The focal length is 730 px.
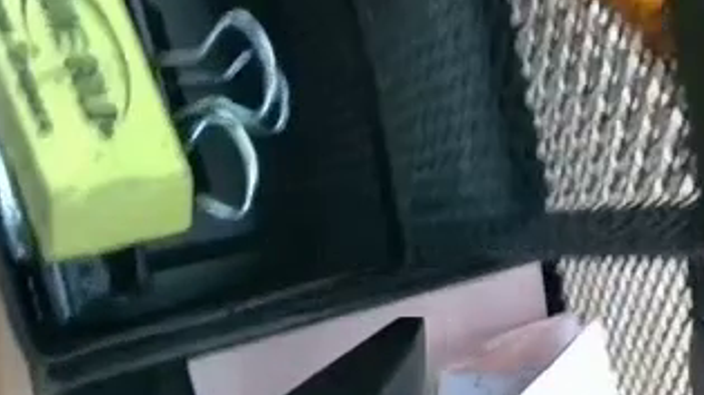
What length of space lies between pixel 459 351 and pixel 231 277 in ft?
0.179

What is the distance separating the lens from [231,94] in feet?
0.464

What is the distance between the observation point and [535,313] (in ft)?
0.555

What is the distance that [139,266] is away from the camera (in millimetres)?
133

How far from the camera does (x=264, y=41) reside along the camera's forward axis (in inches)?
5.68

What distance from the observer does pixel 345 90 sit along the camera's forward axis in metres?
0.147

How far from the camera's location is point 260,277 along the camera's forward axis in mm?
141

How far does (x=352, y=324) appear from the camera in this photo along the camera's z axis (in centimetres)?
14.9

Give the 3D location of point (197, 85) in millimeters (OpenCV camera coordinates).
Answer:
(-27, -20, 139)

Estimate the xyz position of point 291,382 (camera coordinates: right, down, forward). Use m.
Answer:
(-0.011, 0.036, 0.142)

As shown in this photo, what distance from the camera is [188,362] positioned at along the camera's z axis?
136mm

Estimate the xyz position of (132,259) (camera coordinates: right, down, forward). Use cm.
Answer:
(-3.7, 1.1, 13.3)

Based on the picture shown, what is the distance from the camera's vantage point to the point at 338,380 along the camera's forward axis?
84 mm
